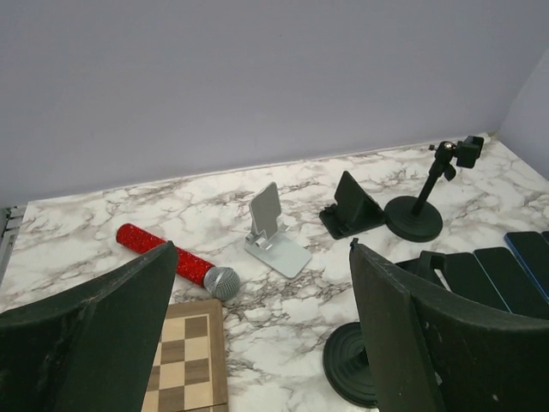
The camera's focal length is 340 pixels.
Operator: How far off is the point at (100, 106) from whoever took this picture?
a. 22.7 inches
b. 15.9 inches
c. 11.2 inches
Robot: a.
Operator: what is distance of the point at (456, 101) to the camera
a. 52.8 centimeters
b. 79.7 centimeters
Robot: b.
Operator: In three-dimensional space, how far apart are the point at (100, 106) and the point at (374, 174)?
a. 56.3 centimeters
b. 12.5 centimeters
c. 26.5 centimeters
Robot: a.
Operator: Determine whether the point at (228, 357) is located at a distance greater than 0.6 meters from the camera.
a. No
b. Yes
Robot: a.
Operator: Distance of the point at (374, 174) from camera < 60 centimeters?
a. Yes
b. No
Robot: b.
